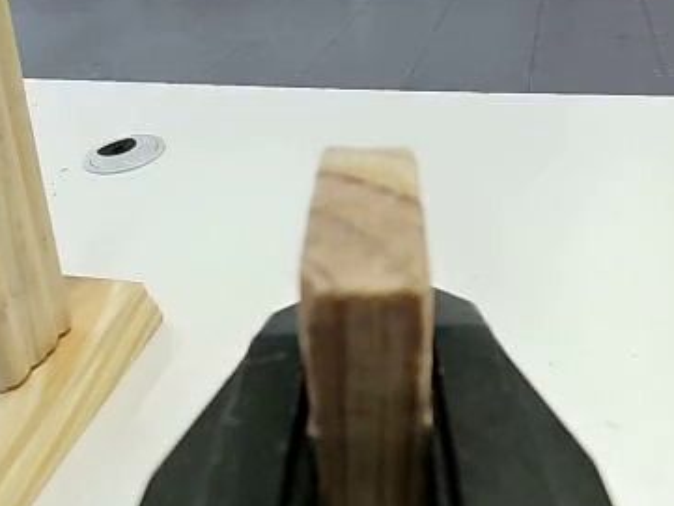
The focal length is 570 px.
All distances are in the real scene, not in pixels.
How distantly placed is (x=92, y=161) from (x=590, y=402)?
379mm

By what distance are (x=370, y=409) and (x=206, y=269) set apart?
0.865 feet

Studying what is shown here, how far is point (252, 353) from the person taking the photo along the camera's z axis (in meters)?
0.075

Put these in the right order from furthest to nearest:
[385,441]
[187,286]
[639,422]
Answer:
[187,286]
[639,422]
[385,441]

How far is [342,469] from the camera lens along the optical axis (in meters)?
0.067

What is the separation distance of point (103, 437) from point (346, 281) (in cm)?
21.6

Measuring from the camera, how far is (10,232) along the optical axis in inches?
8.33

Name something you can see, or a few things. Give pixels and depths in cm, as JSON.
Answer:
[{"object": "short pine crossbar", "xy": [361, 310], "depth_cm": 5.9}]

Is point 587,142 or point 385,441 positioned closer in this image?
point 385,441

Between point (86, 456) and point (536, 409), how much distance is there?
21.9 centimetres

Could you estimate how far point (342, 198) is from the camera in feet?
0.235

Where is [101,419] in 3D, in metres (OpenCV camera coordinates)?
(-0.097, 0.069, 0.247)

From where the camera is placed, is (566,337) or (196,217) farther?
(196,217)

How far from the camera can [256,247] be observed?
325 mm

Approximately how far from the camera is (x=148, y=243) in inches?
13.67

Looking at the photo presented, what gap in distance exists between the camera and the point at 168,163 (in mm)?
420

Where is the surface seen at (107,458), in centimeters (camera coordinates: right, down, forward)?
(-8.9, 8.0, 23.2)

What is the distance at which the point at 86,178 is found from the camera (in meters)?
0.421
